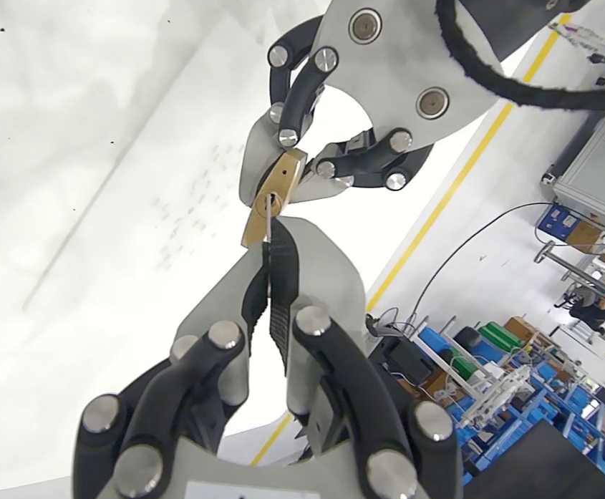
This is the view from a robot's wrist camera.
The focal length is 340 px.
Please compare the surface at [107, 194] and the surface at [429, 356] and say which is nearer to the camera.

The surface at [107, 194].

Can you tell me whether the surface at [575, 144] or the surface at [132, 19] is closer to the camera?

The surface at [132, 19].

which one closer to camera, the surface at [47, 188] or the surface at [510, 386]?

The surface at [47, 188].

